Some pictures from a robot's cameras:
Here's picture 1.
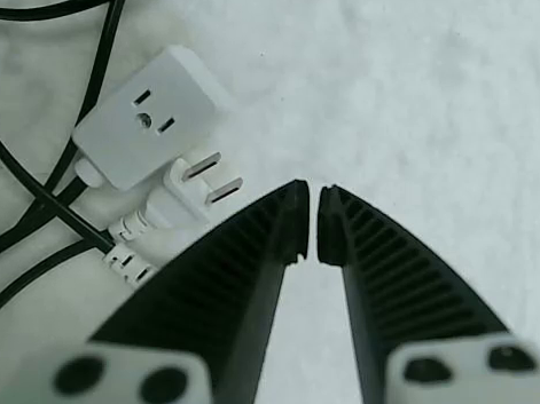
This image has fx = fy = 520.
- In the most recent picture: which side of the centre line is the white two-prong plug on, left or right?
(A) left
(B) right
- (A)
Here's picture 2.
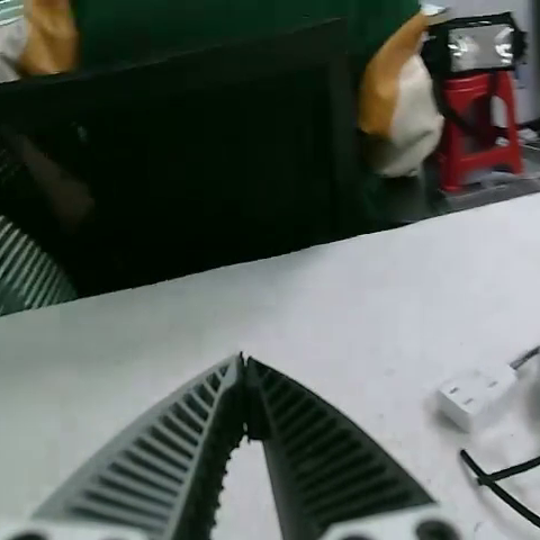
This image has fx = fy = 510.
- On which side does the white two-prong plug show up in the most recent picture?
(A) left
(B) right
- (B)
